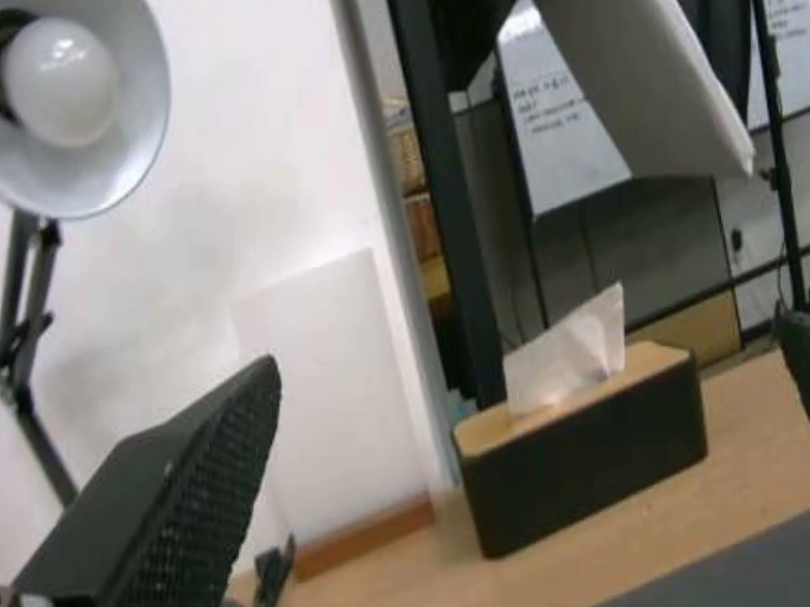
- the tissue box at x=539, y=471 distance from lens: 52.3 cm
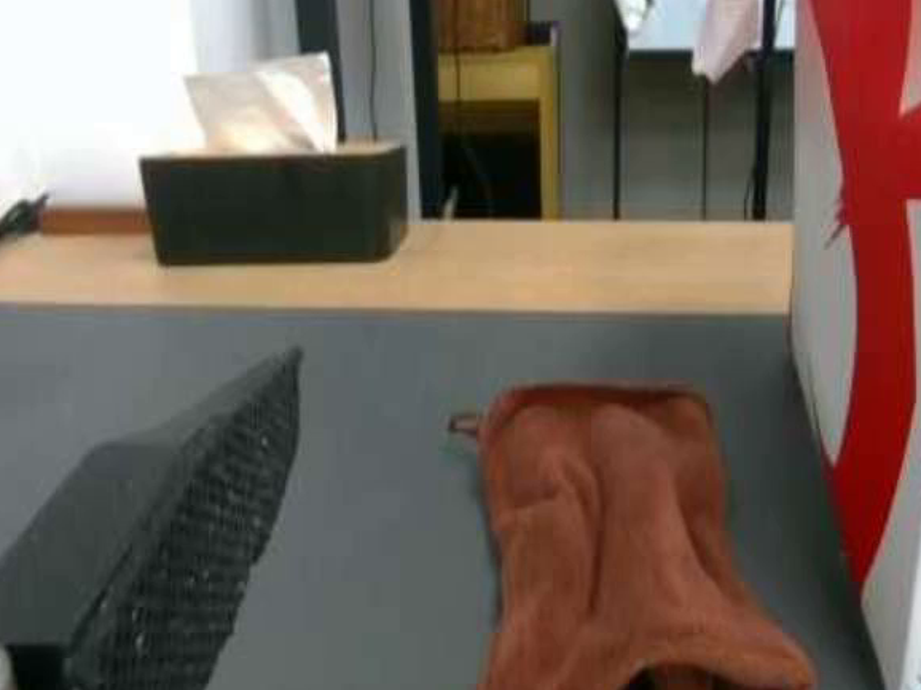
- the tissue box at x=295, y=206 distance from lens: 74.5 cm
